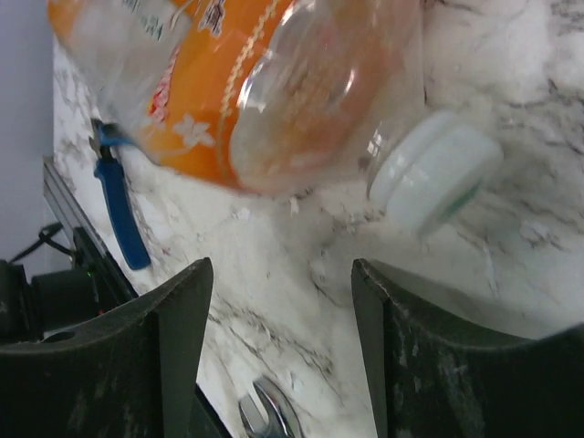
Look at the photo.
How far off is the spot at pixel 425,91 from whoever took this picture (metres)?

Somewhere near 0.125 metres.

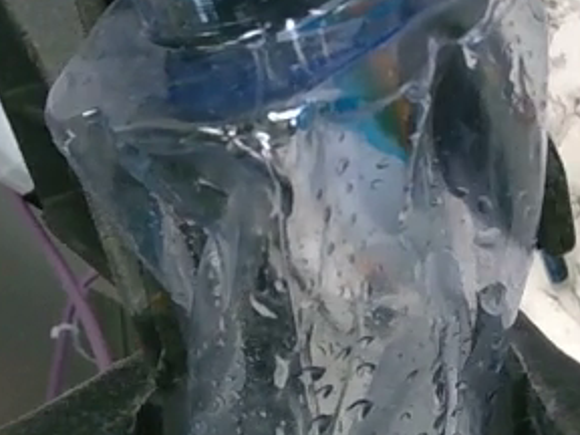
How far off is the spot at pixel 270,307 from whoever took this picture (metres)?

Somewhere near 0.093 metres.

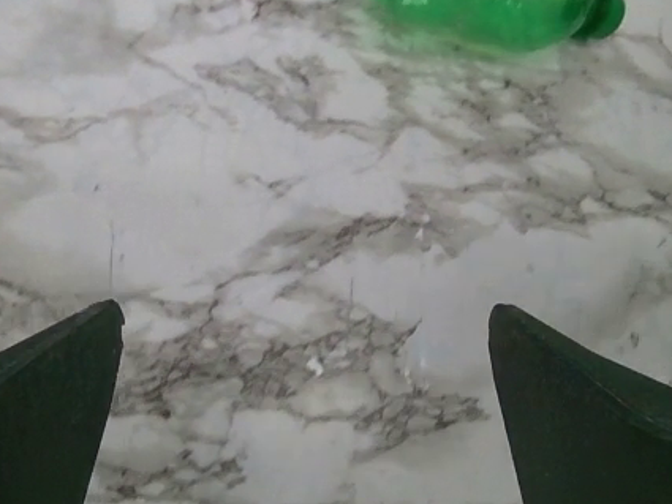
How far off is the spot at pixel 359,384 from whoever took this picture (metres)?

Somewhere near 0.289 metres.

